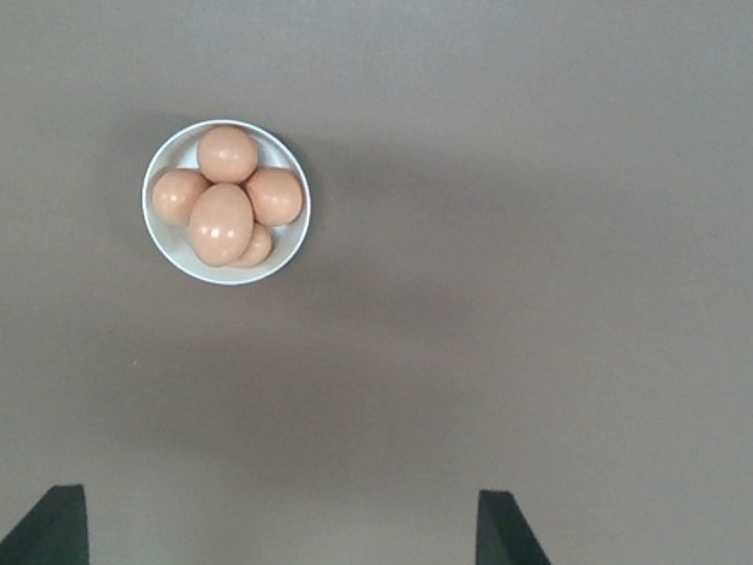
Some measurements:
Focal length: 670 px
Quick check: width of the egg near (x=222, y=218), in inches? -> 1.7 inches
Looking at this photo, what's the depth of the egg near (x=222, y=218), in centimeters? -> 44.3 centimeters
